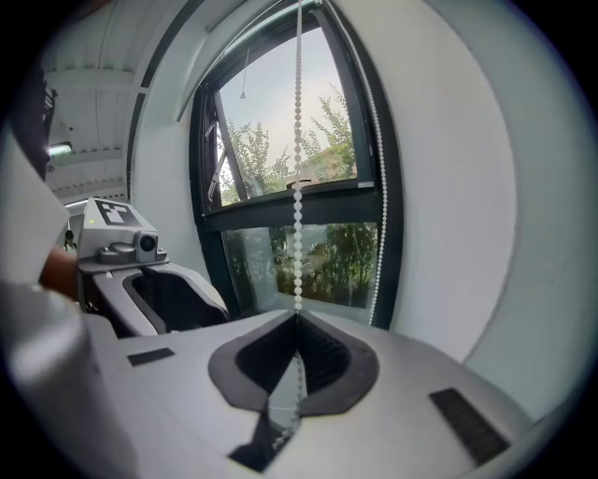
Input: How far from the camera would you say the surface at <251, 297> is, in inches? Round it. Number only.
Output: 33
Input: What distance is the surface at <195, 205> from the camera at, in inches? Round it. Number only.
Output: 22
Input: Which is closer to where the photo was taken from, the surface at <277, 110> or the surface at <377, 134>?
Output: surface at <377, 134>
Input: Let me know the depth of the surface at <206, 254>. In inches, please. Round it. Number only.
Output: 24
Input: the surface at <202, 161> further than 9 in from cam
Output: Yes
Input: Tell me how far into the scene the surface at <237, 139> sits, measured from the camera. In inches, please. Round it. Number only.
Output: 23
